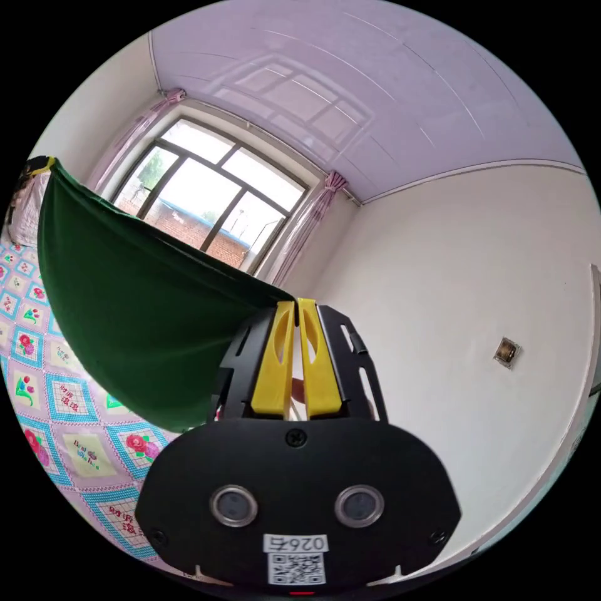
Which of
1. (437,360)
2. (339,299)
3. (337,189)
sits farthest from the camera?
(337,189)

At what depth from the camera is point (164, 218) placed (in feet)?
5.25

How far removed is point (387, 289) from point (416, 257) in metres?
0.32

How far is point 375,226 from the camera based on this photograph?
1619 millimetres

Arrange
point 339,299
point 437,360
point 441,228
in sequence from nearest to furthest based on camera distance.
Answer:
point 437,360
point 441,228
point 339,299

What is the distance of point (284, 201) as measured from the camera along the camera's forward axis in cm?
210.8

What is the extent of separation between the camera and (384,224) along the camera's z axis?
1.52 m

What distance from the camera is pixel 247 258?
2.12m

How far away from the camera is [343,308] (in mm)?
1475

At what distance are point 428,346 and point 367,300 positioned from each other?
0.61 meters

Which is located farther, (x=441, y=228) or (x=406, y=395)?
(x=441, y=228)

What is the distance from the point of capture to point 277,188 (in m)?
2.03

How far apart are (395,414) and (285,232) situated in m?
2.05

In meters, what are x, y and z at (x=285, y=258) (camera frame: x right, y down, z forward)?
(-0.172, -0.485, 1.877)

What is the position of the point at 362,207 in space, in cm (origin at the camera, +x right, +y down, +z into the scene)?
(79.7, -124.8, 203.5)

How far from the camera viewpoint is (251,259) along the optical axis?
7.034 feet

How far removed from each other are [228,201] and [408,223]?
2.00 m

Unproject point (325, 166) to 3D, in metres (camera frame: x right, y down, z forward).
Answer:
(0.304, -1.733, 1.845)

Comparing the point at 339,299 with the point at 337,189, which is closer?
the point at 339,299

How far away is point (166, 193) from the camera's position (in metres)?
1.53

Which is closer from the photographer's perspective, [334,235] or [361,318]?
[361,318]

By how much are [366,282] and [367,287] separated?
0.173 ft

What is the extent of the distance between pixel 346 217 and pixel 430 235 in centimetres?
133.0
